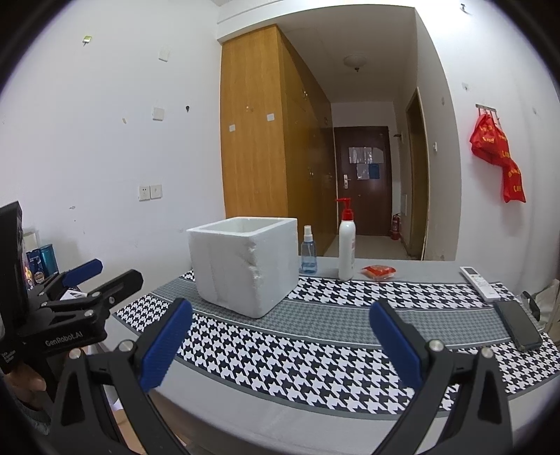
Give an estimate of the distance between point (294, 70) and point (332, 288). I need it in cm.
210.4cm
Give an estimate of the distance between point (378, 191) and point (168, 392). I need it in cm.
398.5cm
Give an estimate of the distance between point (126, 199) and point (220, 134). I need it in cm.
104.3cm
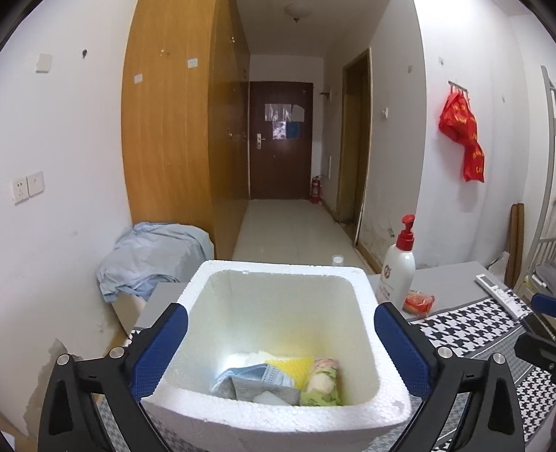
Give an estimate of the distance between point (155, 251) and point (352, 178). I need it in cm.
236.6cm
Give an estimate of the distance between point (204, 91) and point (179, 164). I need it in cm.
44.5cm
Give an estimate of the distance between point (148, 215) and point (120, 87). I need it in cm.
87.6cm
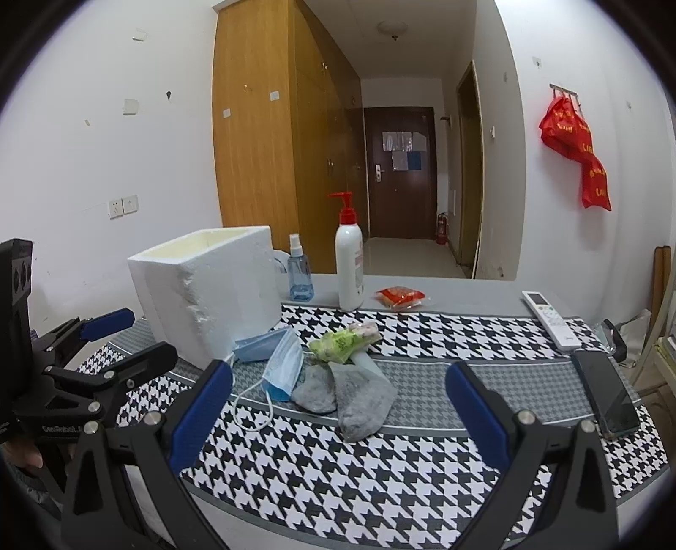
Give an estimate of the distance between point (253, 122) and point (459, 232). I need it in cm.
237.7cm
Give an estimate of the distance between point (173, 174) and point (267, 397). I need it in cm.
144.8cm
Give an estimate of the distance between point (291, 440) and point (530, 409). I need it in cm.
26.2cm
